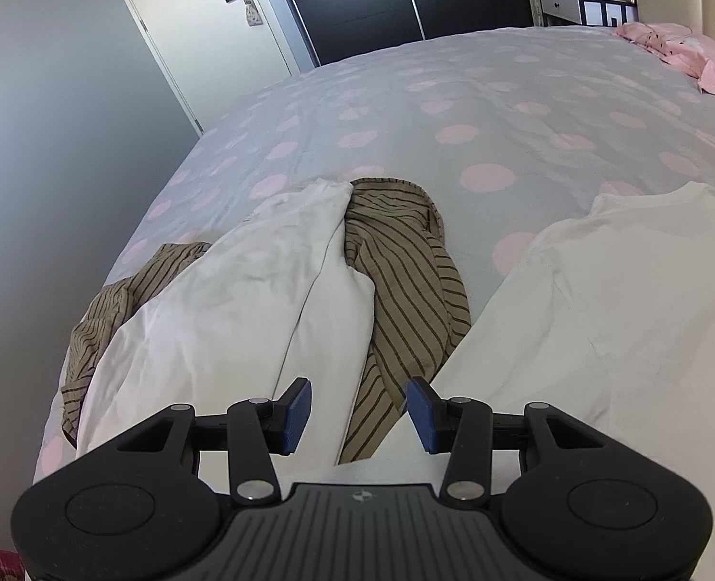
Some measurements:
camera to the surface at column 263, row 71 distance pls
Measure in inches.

That's 76.9 in.

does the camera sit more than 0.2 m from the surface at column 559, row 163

Yes.

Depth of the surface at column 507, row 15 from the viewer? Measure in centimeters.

Around 159.4 cm.

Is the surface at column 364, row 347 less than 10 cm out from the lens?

No.

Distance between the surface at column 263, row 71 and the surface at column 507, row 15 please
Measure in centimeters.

I get 160.4 cm.

